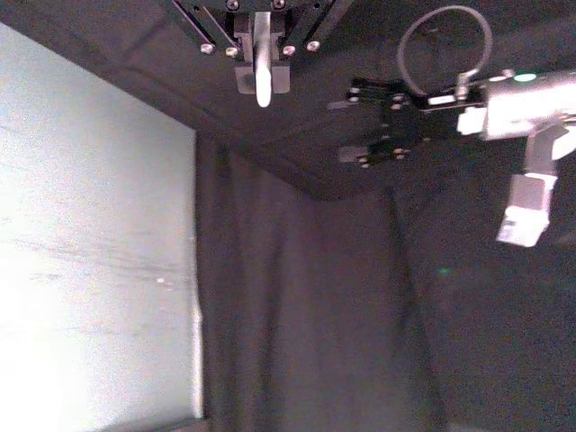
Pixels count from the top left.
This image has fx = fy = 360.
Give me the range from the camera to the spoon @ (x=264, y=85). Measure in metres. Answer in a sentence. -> The depth of the spoon @ (x=264, y=85) is 0.148 meters.
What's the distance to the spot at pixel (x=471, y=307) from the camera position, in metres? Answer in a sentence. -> The spot at pixel (x=471, y=307) lies at roughly 0.687 meters from the camera.
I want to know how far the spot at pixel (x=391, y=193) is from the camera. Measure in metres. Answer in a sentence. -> In this image, the depth of the spot at pixel (x=391, y=193) is roughly 0.836 meters.
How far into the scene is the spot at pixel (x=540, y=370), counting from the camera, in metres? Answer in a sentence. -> By my estimate, the spot at pixel (x=540, y=370) is 0.616 meters from the camera.
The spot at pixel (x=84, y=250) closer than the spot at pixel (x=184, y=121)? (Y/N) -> N
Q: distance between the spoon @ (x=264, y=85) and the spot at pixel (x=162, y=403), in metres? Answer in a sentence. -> The straight-line distance between the spoon @ (x=264, y=85) and the spot at pixel (x=162, y=403) is 0.763 meters.
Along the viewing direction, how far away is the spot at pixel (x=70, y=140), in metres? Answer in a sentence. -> The distance from the camera to the spot at pixel (x=70, y=140) comes out to 0.694 meters.
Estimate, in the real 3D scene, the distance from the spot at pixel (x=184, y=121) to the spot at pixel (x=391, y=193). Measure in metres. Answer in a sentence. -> The spot at pixel (x=184, y=121) and the spot at pixel (x=391, y=193) are 0.512 meters apart.
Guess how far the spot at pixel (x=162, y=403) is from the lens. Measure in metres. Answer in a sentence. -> By my estimate, the spot at pixel (x=162, y=403) is 0.720 meters from the camera.
